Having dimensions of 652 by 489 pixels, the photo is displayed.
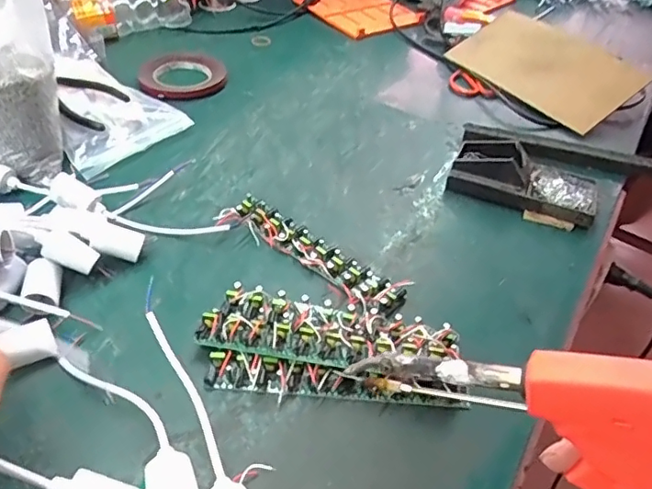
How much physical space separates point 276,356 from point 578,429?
0.23 m

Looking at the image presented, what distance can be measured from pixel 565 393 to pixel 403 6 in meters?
0.95

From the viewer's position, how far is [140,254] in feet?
1.69

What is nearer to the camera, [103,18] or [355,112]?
[355,112]

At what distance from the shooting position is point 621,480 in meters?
0.27

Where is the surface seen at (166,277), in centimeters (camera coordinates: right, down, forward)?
(-14.7, 3.0, 50.4)

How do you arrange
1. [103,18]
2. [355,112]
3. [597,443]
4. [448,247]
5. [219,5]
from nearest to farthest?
[597,443] < [448,247] < [355,112] < [103,18] < [219,5]

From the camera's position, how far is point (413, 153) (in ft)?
2.26

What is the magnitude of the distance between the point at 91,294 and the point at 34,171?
191 millimetres

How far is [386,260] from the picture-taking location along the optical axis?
54.0 cm

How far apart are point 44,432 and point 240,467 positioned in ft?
0.46

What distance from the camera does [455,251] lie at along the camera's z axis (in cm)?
55.1

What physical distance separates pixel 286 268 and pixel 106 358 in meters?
0.18

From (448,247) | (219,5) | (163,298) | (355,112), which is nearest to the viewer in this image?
(163,298)

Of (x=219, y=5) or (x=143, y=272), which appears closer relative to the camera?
(x=143, y=272)

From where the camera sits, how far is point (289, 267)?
52.6cm

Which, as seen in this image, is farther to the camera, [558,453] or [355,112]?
[355,112]

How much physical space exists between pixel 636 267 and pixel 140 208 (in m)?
1.34

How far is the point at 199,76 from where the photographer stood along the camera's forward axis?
0.81 metres

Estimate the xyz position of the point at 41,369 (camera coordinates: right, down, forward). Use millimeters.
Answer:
(-216, 95, 416)

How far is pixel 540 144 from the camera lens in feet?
2.21

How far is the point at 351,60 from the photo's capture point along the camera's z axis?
0.88m

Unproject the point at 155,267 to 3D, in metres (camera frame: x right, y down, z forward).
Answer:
(-0.160, 0.021, 0.513)
